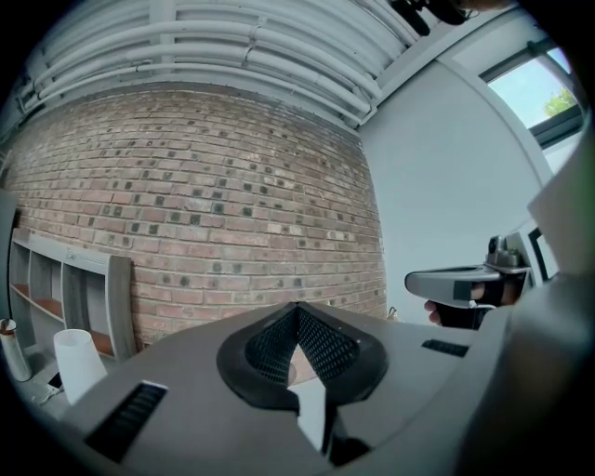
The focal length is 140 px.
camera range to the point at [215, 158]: 54.2 centimetres.
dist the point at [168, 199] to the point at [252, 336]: 64.3 centimetres.
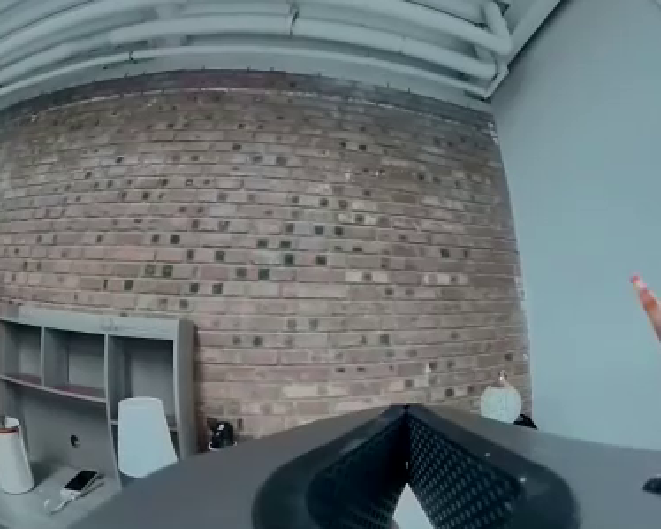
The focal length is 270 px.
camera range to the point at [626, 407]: 46.3 centimetres.
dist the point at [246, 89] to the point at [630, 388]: 199.6 centimetres.
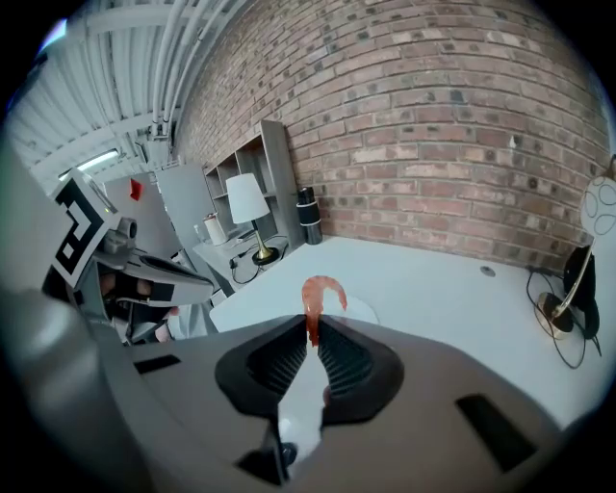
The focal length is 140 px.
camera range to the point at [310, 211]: 58.6 centimetres.
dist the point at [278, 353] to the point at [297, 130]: 74.7 centimetres.
